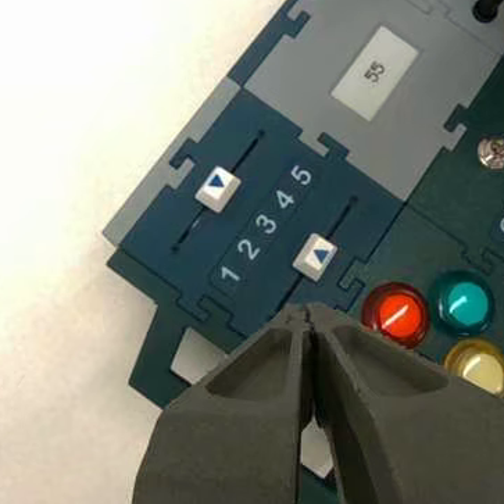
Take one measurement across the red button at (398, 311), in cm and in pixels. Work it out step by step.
True span ~ 3.3 cm
Opposite edges: (367, 296), (429, 327)
Span in the image = sqrt((429 - 367)**2 + (327 - 296)**2) = 69 px
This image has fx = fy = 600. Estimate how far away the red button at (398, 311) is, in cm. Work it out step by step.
Depth = focal length * true span / span in the image = 600 * 3.3 / 69 = 28.7 cm
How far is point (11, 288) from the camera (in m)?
0.358
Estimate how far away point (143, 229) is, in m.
0.284
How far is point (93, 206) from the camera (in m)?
0.371
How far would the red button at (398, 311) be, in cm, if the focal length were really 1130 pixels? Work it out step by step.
Depth = focal length * true span / span in the image = 1130 * 3.3 / 69 = 54.0 cm
